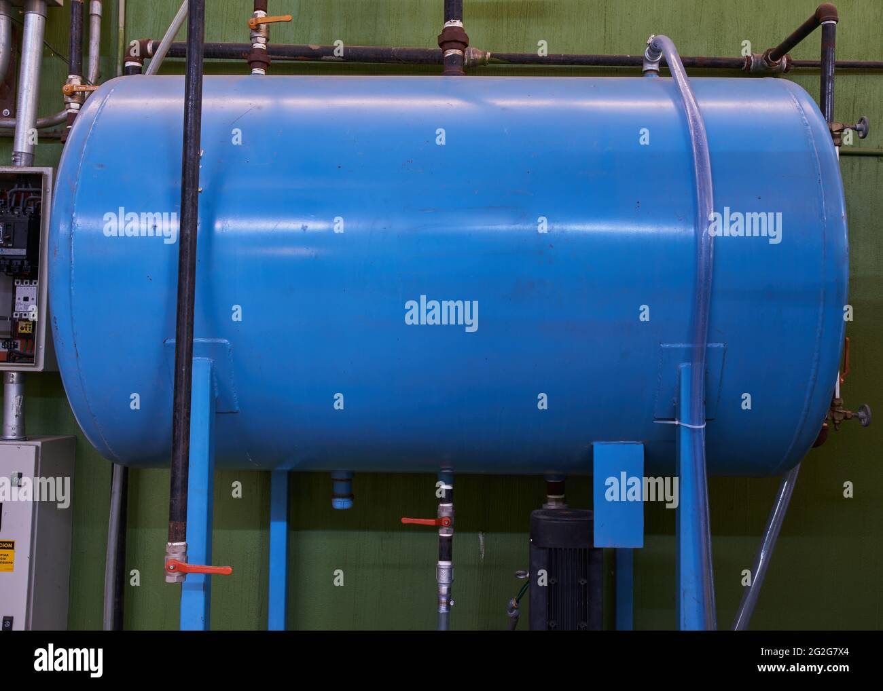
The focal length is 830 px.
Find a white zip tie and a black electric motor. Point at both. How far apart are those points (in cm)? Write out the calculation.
White zip tie: pixel (680, 423), depth ≈ 188.8 cm
Black electric motor: pixel (564, 572), depth ≈ 208.5 cm
Difference across the image ≈ 45.6 cm
Depth difference = 208.5 - 188.8 = 19.7 cm
Straight-line distance = √(difference across the image² + depth difference²) = √(45.6² + 19.7²) = 49.7 cm
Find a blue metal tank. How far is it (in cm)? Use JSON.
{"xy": [471, 237], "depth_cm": 187.8}
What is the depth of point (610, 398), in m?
1.92
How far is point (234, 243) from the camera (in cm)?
188.4
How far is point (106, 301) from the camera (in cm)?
188.0
